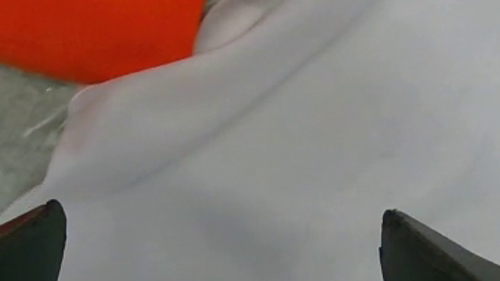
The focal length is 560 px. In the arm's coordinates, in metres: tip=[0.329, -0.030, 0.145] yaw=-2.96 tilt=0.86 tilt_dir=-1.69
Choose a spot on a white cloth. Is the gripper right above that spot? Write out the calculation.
White cloth: pixel (456, 45)
Where the gripper would land: (148, 171)
Offset right in the image ~ 0.176 m
Offset up in the image ~ 0.069 m
Image right, in the arm's axes = (cos(yaw), sin(yaw)) = (cos(-2.96), sin(-2.96)) = (-0.984, -0.181)
Image up, in the arm's axes = (-sin(yaw), cos(yaw)) = (0.181, -0.984)
Move = offset right * image right + offset up * image up = 0.176 * (-0.984, -0.181) + 0.069 * (0.181, -0.984) = (-0.161, -0.100) m
New position = tip + move = (0.329, -0.030) + (-0.161, -0.100) = (0.168, -0.130) m
Distance to move = sqrt((-0.161)**2 + (-0.100)**2) = 0.190 m
Lined up (within 0.02 m)? 0.190 >= 0.02, so no
